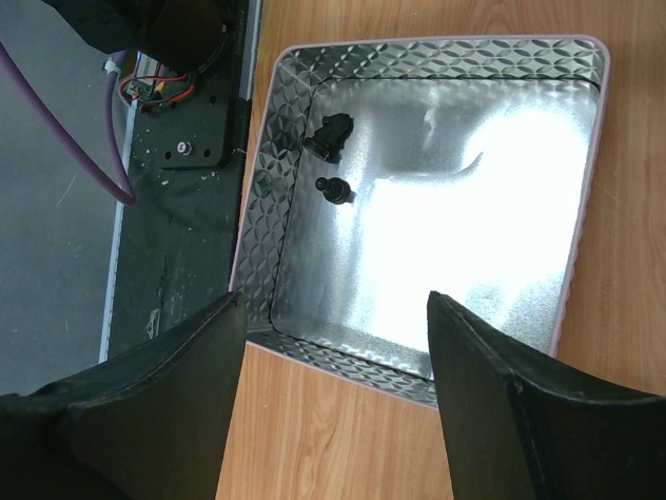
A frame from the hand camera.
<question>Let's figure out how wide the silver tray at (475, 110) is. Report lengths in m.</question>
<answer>0.180</answer>
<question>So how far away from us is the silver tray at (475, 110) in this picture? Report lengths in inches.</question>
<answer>9.9</answer>
